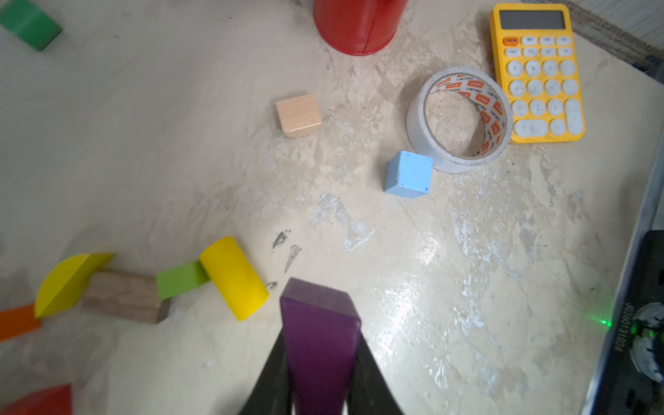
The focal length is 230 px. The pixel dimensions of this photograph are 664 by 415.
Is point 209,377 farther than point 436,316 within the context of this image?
No

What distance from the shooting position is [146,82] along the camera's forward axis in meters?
0.210

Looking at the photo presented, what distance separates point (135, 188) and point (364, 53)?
0.796 feet

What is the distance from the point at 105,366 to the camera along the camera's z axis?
0.602 feet

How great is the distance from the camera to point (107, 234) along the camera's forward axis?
193 mm

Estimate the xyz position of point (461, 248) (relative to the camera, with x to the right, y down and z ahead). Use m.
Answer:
(0.133, 0.042, 0.219)

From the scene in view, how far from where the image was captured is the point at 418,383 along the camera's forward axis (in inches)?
7.92

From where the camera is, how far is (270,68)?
222 millimetres

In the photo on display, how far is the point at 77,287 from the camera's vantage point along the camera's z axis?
18.1 centimetres

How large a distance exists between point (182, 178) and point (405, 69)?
0.238m

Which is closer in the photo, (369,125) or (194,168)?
(194,168)

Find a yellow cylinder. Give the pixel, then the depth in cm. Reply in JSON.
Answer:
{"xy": [233, 278], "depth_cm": 17.3}

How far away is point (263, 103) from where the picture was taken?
0.218 metres

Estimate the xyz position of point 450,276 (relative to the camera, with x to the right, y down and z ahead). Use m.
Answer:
(0.120, 0.066, 0.215)

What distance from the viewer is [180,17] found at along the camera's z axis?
22.0 cm

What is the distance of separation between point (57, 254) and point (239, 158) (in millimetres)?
163

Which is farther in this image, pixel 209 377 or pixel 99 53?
pixel 99 53

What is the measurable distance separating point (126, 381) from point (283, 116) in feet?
0.783
